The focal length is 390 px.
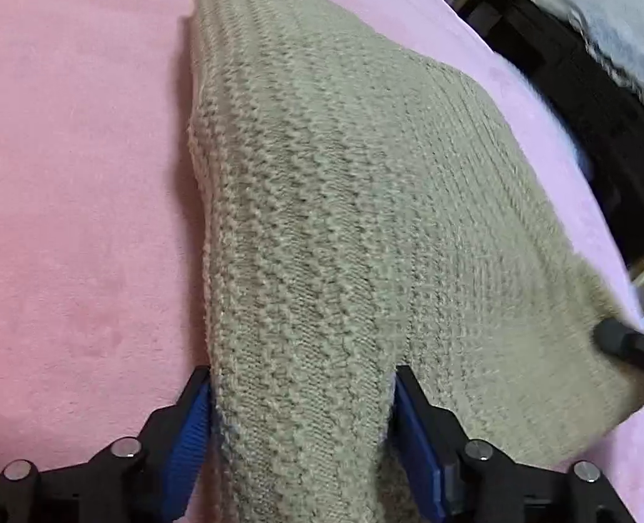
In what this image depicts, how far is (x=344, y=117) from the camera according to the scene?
14.0 centimetres

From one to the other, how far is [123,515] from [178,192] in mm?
129

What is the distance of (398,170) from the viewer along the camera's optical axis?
0.474 ft

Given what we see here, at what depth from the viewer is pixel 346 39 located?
173mm

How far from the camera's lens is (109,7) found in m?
0.209

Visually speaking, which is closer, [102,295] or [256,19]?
[102,295]

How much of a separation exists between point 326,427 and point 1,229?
0.132 meters

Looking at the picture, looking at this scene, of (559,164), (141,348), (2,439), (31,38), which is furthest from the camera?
(559,164)

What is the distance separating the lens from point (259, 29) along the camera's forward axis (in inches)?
6.11

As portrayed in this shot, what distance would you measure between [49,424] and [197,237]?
0.090 metres

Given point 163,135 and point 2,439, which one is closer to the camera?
point 2,439

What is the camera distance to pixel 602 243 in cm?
45.9

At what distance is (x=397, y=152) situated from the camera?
0.150m

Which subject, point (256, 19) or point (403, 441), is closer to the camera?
point (403, 441)

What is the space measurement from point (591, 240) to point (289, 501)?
52.5 centimetres

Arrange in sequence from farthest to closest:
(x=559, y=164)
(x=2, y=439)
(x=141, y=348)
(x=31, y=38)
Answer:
1. (x=559, y=164)
2. (x=31, y=38)
3. (x=141, y=348)
4. (x=2, y=439)

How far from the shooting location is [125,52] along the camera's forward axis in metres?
0.186

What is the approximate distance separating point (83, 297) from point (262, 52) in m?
0.120

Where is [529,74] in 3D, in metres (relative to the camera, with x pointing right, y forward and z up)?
(0.858, 1.267, 0.771)

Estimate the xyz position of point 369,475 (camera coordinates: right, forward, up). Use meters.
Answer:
(0.014, 0.094, -0.059)

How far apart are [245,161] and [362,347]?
71 mm

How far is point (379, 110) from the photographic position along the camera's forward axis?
15.8 cm

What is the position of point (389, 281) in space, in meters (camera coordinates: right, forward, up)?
(0.022, 0.121, -0.006)
